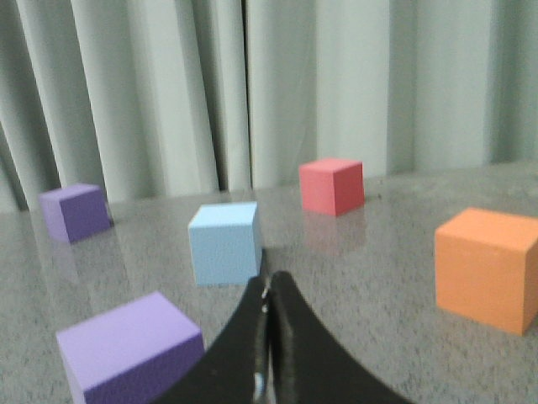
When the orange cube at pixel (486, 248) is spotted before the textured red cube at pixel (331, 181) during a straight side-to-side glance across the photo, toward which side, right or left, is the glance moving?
left
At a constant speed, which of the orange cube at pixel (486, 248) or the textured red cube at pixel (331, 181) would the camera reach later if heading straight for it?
the textured red cube
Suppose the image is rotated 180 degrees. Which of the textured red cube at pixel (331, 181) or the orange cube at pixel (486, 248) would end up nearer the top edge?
the orange cube
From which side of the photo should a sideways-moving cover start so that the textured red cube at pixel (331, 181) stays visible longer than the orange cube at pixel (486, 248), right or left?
right
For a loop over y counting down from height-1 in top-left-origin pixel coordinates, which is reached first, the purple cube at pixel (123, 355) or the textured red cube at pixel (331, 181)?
the purple cube
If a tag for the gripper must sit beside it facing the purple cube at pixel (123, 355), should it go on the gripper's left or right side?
left
